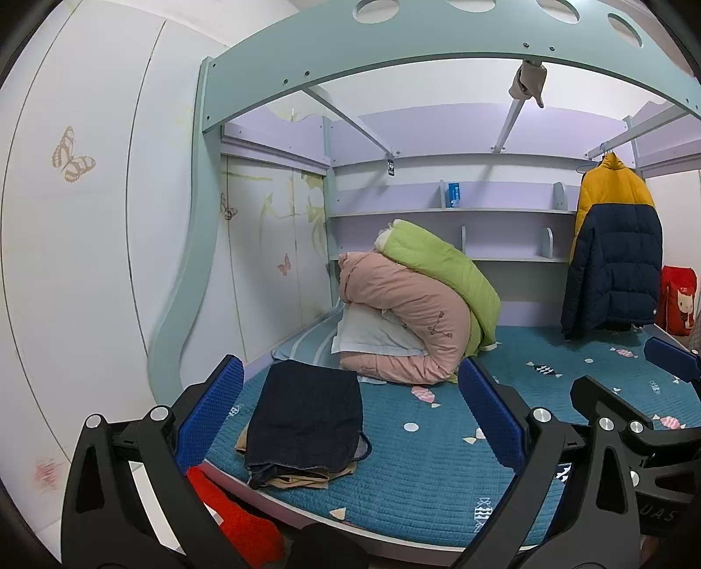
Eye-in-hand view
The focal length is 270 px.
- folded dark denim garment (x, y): (305,421)
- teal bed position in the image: (416,495)
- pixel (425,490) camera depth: 44.1 cm
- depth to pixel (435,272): 91.4 cm
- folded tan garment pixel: (302,479)
